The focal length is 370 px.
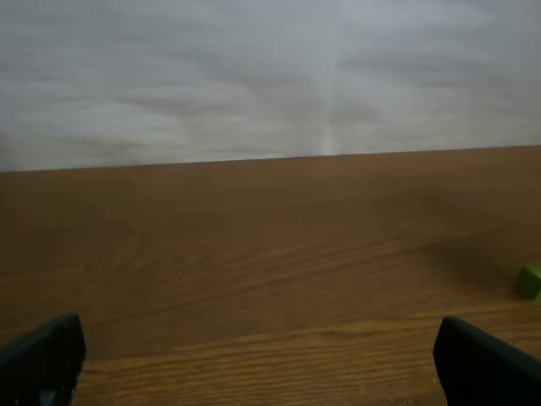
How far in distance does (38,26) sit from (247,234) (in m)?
0.403

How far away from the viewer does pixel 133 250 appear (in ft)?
1.347

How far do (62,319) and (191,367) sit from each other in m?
0.220

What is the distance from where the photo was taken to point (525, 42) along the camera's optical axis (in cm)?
65.2

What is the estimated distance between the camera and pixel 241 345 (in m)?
0.306

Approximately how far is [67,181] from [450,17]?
66.5 cm

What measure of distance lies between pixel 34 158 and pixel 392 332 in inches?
22.73

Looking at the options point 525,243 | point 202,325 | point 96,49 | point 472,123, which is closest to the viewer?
point 202,325

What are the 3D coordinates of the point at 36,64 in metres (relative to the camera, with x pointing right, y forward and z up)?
(-0.335, 0.505, 0.197)

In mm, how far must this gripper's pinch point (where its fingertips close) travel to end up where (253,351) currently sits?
224

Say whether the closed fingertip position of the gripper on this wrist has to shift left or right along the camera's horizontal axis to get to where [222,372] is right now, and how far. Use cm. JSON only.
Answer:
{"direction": "left", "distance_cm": 3.4}

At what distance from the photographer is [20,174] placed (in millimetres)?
560

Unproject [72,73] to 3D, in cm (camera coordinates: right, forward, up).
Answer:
(-29.0, 52.2, 18.9)

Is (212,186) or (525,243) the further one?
(212,186)

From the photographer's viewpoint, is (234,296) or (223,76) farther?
(223,76)

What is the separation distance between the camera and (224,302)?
349 millimetres

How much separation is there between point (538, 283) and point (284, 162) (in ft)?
1.308

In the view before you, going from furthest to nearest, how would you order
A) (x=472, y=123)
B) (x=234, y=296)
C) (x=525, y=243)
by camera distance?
(x=472, y=123) > (x=525, y=243) > (x=234, y=296)

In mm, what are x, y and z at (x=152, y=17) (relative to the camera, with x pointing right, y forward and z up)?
(-167, 509, 263)

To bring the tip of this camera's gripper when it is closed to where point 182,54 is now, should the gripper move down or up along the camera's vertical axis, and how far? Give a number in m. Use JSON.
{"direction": "up", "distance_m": 0.259}

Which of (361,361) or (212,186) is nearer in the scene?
(361,361)

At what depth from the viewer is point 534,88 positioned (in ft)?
2.308

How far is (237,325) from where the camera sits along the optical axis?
32.6 centimetres

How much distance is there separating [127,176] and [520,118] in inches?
29.34

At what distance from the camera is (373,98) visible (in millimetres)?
645

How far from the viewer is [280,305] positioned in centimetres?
34.9

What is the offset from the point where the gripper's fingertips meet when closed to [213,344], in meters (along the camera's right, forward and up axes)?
(-0.044, 0.209, -0.084)
